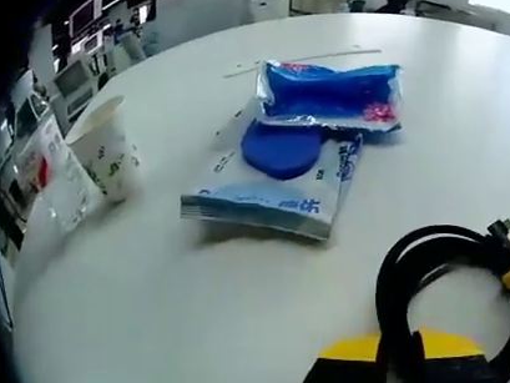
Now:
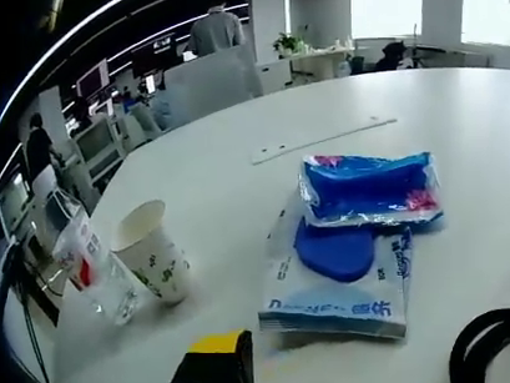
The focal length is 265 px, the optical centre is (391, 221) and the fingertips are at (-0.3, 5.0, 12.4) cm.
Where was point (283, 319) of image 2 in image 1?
[205, 206]
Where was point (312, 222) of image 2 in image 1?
[262, 120]
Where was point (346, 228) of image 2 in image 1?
[295, 129]
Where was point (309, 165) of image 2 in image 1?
[271, 66]
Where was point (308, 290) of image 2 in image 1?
[241, 183]
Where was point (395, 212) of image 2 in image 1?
[350, 119]
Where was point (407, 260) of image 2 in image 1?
[351, 164]
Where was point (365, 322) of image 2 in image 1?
[288, 215]
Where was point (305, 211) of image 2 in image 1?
[258, 110]
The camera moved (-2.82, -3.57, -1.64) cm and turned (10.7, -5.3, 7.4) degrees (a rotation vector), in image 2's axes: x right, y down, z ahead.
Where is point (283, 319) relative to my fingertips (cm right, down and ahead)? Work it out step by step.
In image 1: (205, 206)
Lens distortion: too large to triangulate
Depth by eye ≈ 15.8 cm
Right of the camera ≈ -7.2 cm
Down from the camera ≈ 6.6 cm
From the fingertips = (right, down, depth) - fingertips = (-7.2, 6.6, 15.8) - (-0.3, 5.0, 12.4) = (-6.9, 1.6, 3.4) cm
Between the fingers? no
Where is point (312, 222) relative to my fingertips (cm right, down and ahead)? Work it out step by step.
In image 1: (262, 120)
Lens distortion: too large to triangulate
Depth by eye ≈ 23.5 cm
Right of the camera ≈ -7.3 cm
Down from the camera ≈ 0.1 cm
From the fingertips = (right, down, depth) - fingertips = (-7.3, 0.1, 23.5) - (-0.3, 5.0, 12.4) = (-7.0, -4.9, 11.1) cm
Between the fingers? no
